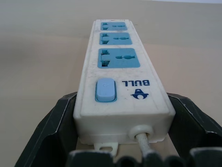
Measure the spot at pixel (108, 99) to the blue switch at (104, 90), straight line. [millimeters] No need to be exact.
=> 6 millimetres
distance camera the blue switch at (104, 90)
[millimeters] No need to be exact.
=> 79 millimetres
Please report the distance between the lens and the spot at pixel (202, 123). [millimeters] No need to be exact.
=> 60 millimetres
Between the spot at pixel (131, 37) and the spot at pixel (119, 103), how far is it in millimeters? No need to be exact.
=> 93 millimetres
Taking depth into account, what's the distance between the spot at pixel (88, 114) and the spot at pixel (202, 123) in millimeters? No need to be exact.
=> 53 millimetres
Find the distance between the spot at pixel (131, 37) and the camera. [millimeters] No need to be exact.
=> 144 millimetres
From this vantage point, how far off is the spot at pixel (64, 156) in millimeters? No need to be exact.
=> 63 millimetres
